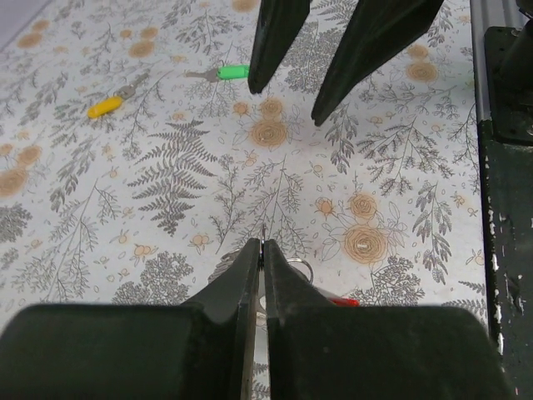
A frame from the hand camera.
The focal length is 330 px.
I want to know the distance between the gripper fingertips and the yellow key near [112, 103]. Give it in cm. approx. 37.6 centimetres
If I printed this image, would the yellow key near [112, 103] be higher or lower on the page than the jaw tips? higher
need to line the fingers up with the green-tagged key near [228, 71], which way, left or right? left
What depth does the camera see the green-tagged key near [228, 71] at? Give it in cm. approx. 44.1 centimetres
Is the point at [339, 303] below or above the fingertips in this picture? below
